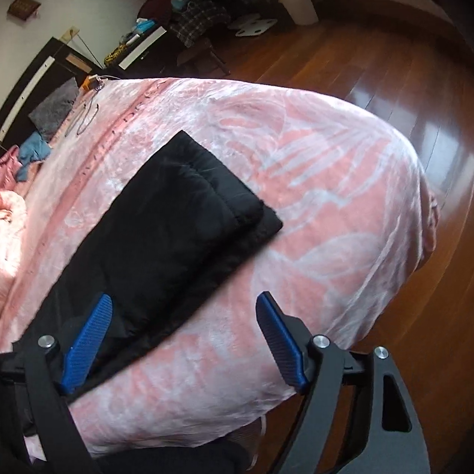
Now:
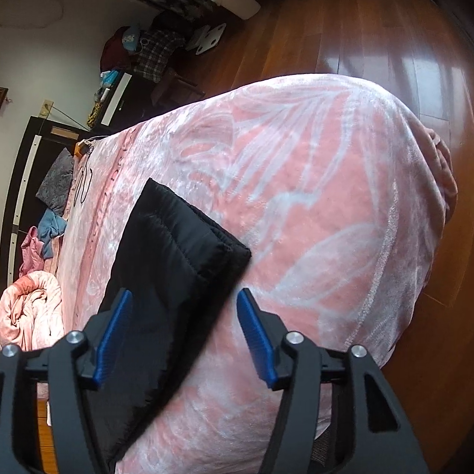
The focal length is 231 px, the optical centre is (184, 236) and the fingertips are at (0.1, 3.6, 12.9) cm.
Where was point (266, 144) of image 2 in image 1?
[314, 147]
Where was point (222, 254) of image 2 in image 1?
[259, 216]
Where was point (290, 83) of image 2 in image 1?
[347, 109]
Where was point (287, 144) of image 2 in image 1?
[333, 154]
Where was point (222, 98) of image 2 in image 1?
[277, 91]
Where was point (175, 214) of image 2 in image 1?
[212, 171]
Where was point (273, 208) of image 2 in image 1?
[310, 198]
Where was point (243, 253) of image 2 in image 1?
[277, 222]
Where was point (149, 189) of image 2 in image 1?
[182, 141]
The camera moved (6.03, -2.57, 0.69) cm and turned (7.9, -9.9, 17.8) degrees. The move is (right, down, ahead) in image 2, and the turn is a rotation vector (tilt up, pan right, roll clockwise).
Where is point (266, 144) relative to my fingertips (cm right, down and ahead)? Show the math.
In image 1: (314, 147)
Lens distortion: too large to triangulate
Depth by eye: about 16.8 cm
Right of the camera: about 6.6 cm
Down from the camera: about -7.5 cm
From the fingertips = (right, down, depth) - fingertips = (6.6, -7.5, 16.8) - (0.1, 3.6, 12.9) = (6.5, -11.1, 3.9) cm
Between the fingers? no
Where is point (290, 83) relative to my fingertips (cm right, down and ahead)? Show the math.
In image 1: (347, 109)
Lens distortion: too large to triangulate
Depth by eye: about 15.9 cm
Right of the camera: about 9.6 cm
Down from the camera: about -13.9 cm
From the fingertips = (right, down, depth) - fingertips = (9.6, -13.9, 15.9) - (0.1, 3.6, 12.9) = (9.5, -17.5, 3.0) cm
Between the fingers? no
